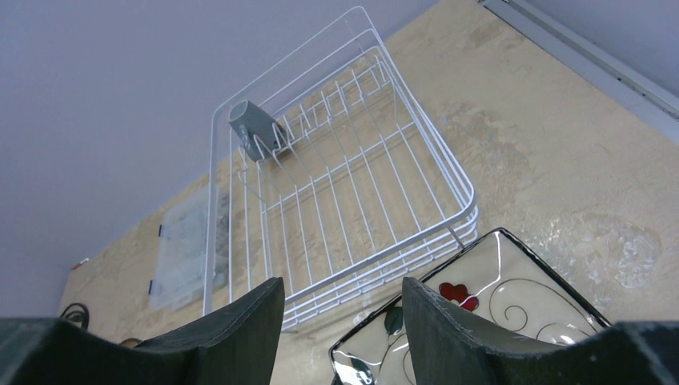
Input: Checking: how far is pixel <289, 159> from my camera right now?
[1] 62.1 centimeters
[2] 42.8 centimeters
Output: 1
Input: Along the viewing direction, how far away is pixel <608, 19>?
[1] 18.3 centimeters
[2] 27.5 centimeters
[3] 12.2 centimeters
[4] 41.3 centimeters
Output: 4
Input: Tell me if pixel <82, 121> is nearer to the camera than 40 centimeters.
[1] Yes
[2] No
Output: 2
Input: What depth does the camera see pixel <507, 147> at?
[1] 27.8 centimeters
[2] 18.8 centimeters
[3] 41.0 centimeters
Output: 3
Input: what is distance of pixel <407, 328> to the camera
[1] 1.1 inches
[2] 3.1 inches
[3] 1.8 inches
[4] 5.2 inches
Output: 4
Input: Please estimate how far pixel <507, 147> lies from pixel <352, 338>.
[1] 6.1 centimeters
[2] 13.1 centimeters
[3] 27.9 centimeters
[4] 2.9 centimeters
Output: 3
